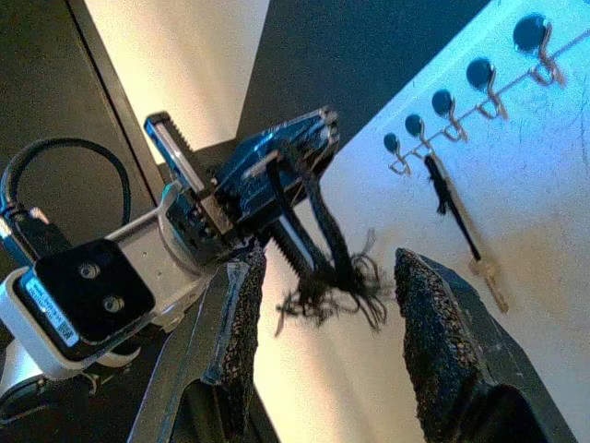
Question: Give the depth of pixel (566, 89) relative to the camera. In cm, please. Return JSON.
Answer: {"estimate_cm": 21.3}

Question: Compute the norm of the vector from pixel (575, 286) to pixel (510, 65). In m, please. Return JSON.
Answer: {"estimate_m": 0.149}

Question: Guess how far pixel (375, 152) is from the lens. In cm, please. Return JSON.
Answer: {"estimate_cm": 39.3}

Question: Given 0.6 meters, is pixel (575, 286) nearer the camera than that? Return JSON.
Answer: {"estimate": true}

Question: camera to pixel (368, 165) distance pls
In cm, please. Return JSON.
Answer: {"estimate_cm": 41.1}

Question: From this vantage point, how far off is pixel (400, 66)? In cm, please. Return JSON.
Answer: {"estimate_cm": 33.3}

